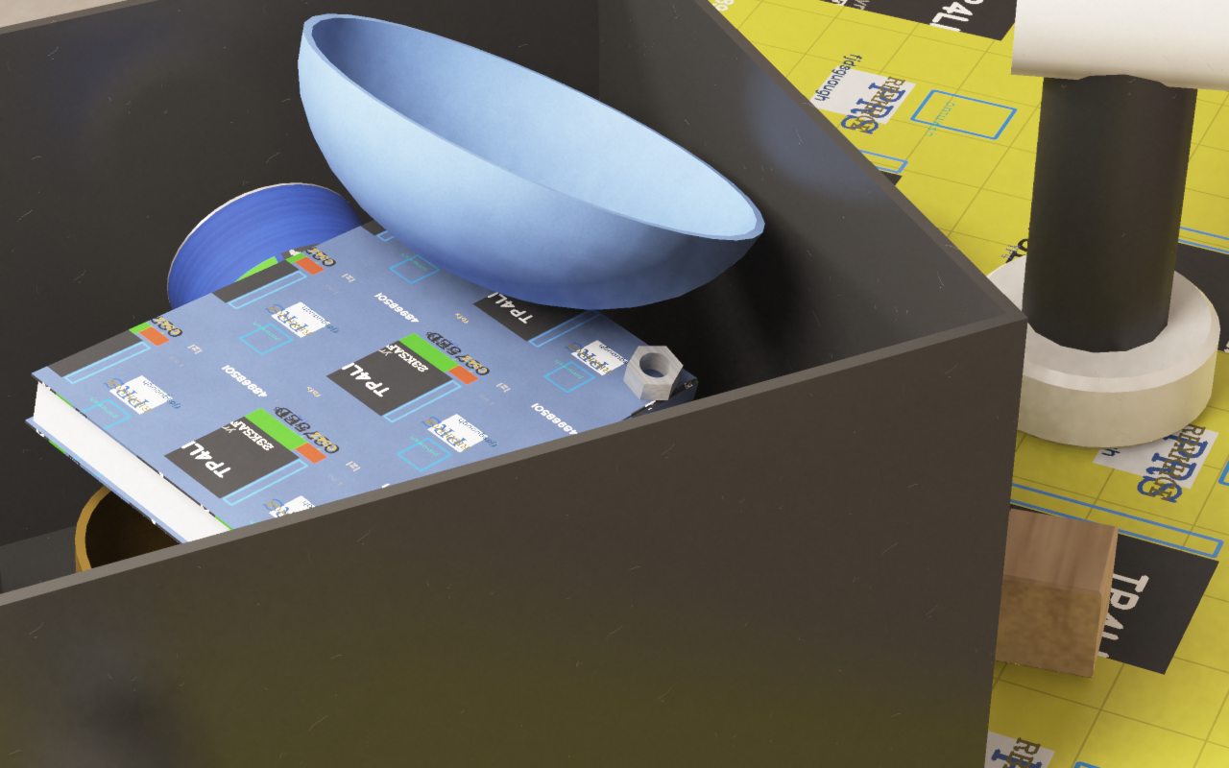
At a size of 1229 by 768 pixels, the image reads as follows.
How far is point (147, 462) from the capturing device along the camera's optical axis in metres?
0.93

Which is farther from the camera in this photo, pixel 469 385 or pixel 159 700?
pixel 469 385

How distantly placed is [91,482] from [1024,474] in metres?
0.36

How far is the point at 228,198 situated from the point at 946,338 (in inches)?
13.08

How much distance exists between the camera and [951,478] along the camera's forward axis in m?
0.95

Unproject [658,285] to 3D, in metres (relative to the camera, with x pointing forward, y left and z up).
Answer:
(0.990, -0.014, 0.031)

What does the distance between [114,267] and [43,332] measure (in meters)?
0.04

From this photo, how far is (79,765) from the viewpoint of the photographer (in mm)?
864

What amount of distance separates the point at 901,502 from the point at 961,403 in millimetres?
37

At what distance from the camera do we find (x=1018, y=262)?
128.7cm

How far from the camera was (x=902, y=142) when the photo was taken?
1430 millimetres

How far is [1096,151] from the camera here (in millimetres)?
1183

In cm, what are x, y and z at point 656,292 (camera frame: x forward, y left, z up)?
(99.5, -1.3, 2.9)

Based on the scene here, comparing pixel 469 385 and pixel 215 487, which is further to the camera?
pixel 469 385

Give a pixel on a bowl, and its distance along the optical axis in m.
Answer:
(530, 139), 1.102 m

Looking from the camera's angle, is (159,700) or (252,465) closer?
(159,700)

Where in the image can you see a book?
(329,386)

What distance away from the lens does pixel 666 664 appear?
3.097ft

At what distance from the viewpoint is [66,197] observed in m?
1.11
